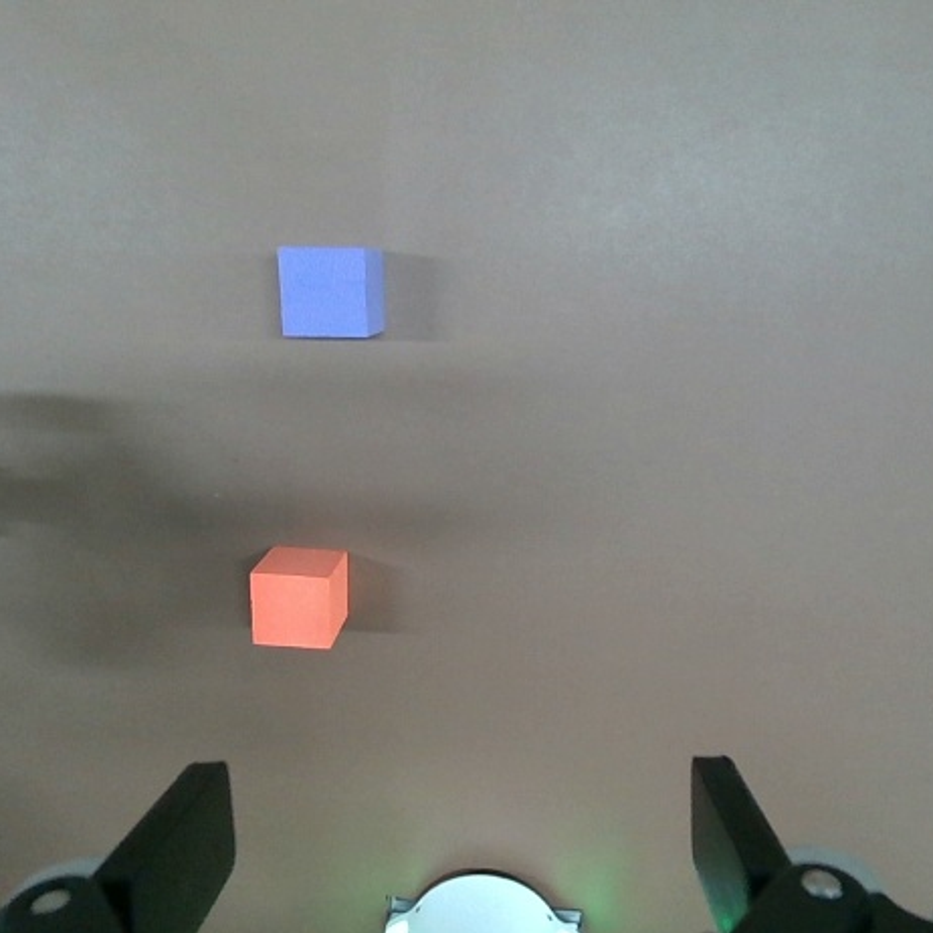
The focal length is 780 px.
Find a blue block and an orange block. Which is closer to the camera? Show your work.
Blue block: pixel (332, 287), depth ≈ 53.0 cm
Orange block: pixel (295, 584), depth ≈ 59.5 cm
Compare the depths: 53.0 < 59.5
Answer: blue block
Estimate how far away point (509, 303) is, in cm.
58.2
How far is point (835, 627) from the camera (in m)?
0.641
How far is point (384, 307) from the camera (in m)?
0.583
